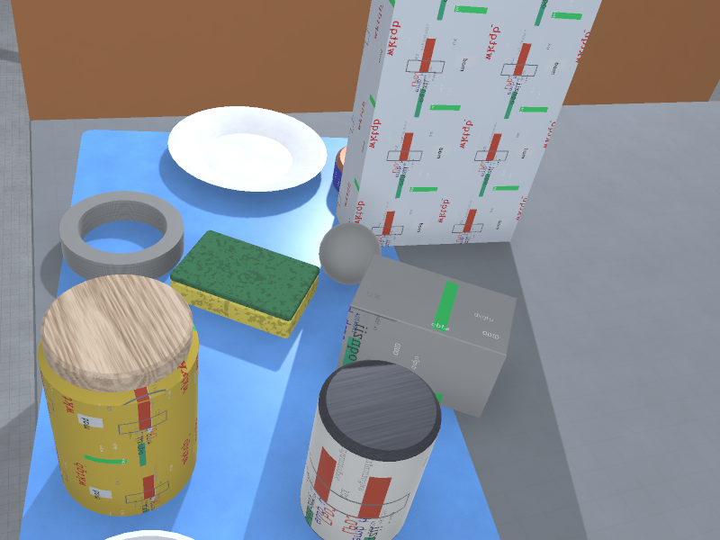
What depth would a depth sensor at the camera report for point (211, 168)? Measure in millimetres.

756 mm

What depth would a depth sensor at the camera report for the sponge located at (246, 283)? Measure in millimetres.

599 mm

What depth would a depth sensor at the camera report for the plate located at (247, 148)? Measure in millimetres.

796 mm

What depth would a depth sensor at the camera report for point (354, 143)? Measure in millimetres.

662 mm

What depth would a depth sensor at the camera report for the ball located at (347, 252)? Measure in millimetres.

620 mm

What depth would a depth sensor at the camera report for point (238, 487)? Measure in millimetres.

486 mm

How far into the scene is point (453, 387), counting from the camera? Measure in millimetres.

551 mm

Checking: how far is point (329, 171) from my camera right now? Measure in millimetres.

796 mm

